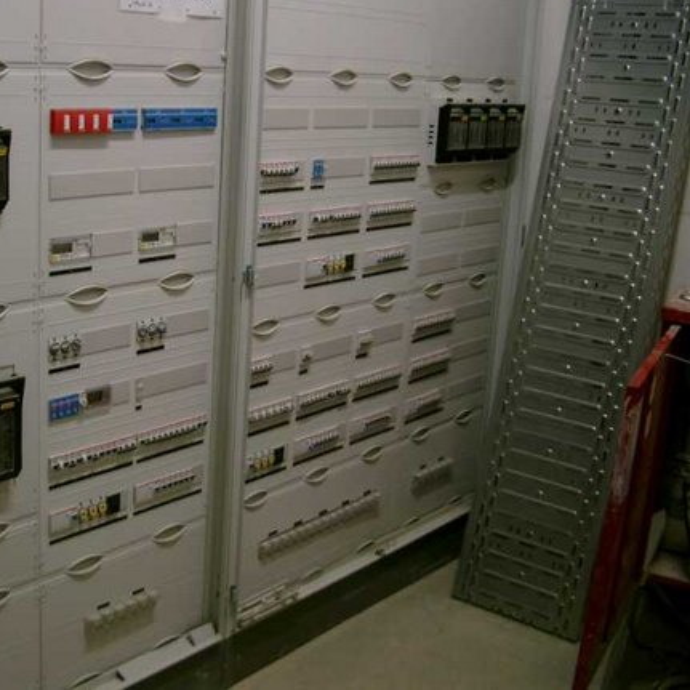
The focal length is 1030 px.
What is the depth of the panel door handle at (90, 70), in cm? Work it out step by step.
Edge pixels: (68, 70), (113, 70)
Actual size ≈ 8.6 cm
Size in the image = 113 - 68 = 45 px
Distance from the camera = focal length × actual size / size in the image = 1030 × 8.6 / 45 = 196.8 cm
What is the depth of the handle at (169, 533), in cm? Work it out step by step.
Edge pixels: (154, 542), (186, 525)
Actual size ≈ 8.5 cm
Size in the image = √((186 - 154)² + (542 - 525)²) = 36 px
Distance from the camera = focal length × actual size / size in the image = 1030 × 8.5 / 36 = 243.2 cm
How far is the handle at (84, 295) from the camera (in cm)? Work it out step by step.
Edge pixels: (65, 298), (106, 295)
Actual size ≈ 8.6 cm
Size in the image = √((106 - 65)² + (298 - 295)²) = 41 px
Distance from the camera = focal length × actual size / size in the image = 1030 × 8.6 / 41 = 216.0 cm
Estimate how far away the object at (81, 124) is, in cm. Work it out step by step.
Edge pixels: (49, 122), (113, 122)
Actual size ≈ 12.5 cm
Size in the image = 113 - 49 = 64 px
Distance from the camera = focal length × actual size / size in the image = 1030 × 12.5 / 64 = 201.2 cm
